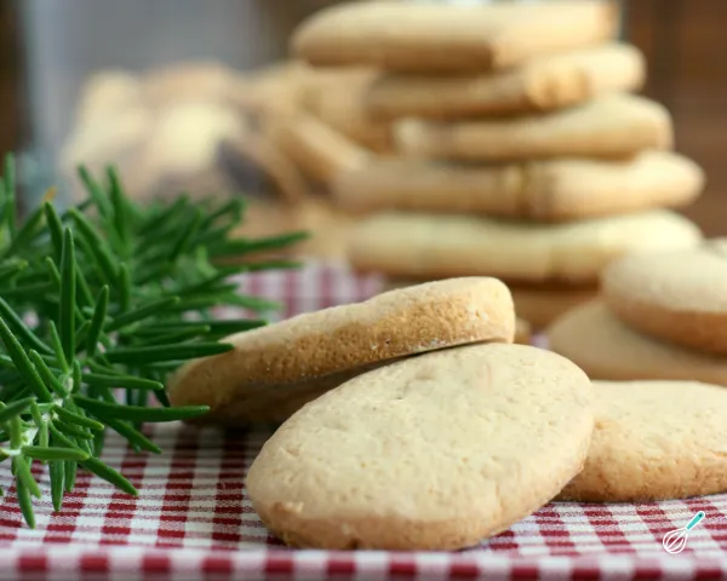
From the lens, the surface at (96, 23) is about 37.1 cm away.
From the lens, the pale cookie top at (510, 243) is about 28.0 cm away.
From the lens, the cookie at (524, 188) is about 28.2 cm away.
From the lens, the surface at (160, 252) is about 22.5 cm away.
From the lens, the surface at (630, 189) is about 28.5 cm away.
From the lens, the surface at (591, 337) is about 23.3 cm away.
